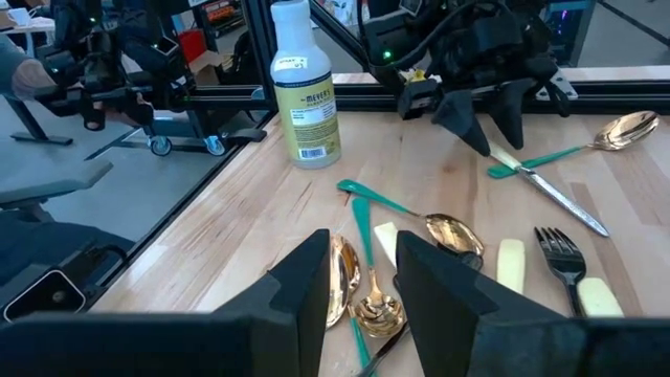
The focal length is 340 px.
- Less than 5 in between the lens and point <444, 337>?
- yep
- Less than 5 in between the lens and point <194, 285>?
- nope
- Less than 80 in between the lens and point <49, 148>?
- nope
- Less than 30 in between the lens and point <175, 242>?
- yep
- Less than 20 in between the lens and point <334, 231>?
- yep
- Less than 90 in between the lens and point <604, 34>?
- nope
